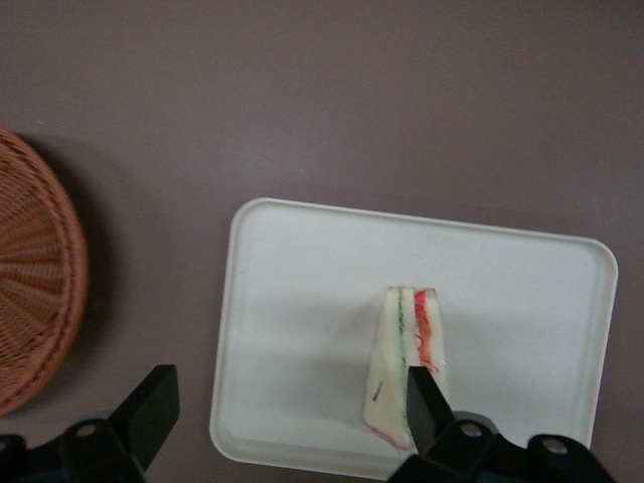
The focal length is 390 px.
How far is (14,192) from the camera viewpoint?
37.6 cm

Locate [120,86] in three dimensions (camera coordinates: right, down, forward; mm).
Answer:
(-203, -160, 385)

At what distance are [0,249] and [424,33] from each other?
46.6 centimetres

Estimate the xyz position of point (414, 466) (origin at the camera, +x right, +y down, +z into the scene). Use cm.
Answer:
(1.9, 4.7, 8.4)

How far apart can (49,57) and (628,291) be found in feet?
2.02

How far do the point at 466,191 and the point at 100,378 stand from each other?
0.41 meters

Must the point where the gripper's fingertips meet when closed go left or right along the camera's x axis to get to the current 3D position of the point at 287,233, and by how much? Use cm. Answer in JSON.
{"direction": "left", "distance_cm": 2.5}

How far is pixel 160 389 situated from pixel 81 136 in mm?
354

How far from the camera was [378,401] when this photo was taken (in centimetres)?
38.7

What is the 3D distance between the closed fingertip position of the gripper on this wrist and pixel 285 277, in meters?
0.23

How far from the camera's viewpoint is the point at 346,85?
0.38 m

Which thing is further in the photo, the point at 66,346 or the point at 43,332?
the point at 43,332

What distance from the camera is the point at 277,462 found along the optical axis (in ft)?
1.29

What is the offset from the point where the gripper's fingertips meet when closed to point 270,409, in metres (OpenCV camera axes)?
(-0.043, 0.112, 0.230)

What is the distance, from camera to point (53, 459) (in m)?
0.10

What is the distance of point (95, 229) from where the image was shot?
1.278 ft

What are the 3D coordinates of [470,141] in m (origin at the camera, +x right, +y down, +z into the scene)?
(0.142, -0.103, 0.381)

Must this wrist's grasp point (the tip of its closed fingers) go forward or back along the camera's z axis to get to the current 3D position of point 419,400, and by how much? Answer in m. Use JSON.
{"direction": "back", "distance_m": 0.038}

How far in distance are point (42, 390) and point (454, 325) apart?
1.382 feet

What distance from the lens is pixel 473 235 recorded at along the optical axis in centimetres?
38.2

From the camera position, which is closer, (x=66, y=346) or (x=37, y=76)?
(x=66, y=346)

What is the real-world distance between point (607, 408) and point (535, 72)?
1.110 ft

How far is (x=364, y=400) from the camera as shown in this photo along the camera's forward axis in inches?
15.39

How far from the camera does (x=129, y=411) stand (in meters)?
0.12
